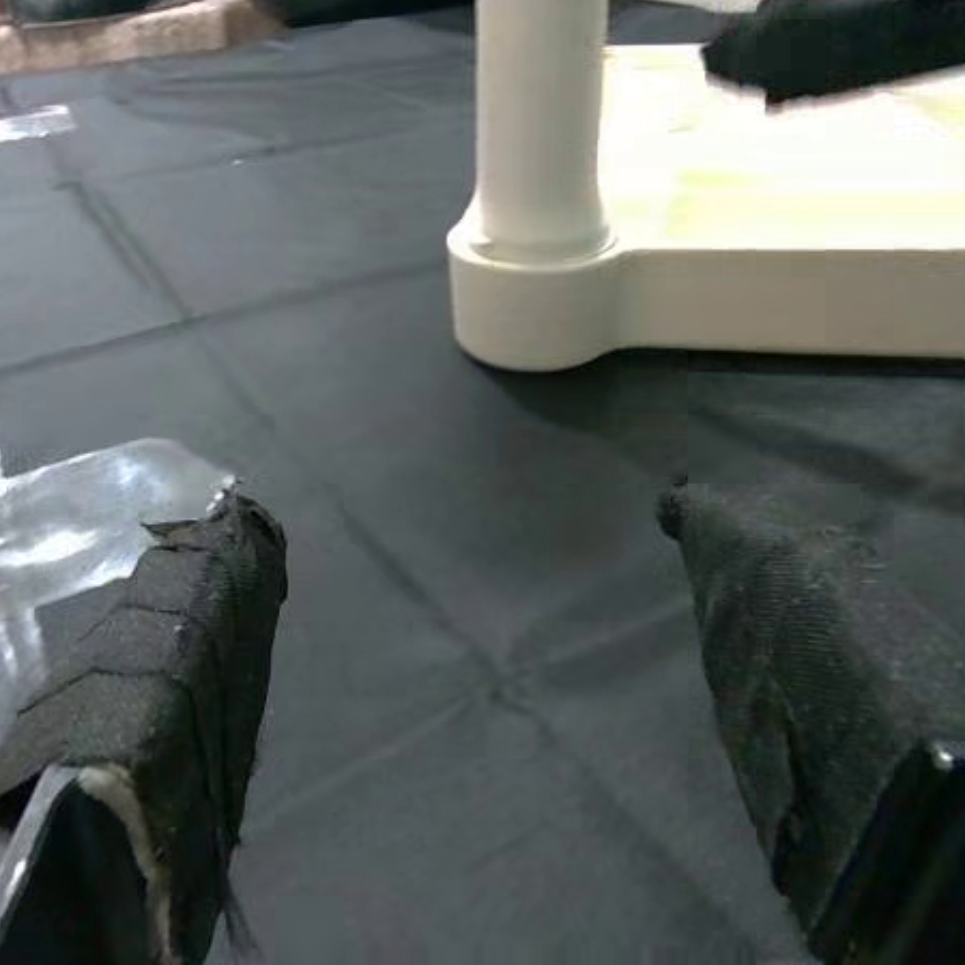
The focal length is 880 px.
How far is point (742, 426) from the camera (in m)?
0.247
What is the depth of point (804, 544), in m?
0.079
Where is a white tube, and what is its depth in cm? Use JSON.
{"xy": [544, 7], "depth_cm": 22.9}
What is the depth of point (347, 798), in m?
0.156
